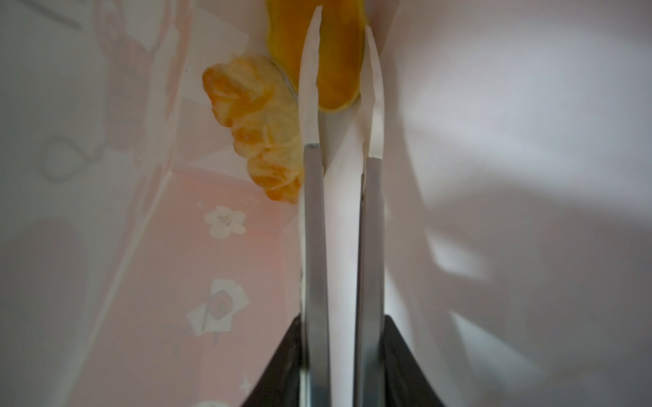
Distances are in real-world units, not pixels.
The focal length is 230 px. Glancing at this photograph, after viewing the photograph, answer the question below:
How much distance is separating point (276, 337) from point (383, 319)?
0.622ft

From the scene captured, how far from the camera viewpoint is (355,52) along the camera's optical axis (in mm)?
153

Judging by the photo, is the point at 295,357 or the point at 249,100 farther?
the point at 249,100

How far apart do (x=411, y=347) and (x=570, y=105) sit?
0.421 ft

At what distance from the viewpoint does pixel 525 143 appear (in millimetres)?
73

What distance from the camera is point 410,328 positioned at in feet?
0.440

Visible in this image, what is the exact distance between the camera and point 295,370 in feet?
0.257

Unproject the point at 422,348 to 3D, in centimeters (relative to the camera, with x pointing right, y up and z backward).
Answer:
(4.5, -8.0, -12.8)

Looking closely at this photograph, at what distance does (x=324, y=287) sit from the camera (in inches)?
3.49

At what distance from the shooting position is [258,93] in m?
0.198

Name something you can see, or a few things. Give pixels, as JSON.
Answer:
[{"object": "fake bread", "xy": [335, 77]}]

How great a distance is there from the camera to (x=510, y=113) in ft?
0.247

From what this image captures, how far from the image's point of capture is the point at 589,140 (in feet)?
0.206

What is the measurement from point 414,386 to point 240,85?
219 millimetres

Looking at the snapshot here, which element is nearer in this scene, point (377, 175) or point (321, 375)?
point (321, 375)

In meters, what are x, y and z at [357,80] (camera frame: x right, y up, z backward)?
(0.011, 0.076, -0.160)

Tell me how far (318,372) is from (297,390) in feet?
0.033

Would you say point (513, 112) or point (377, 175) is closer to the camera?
point (513, 112)
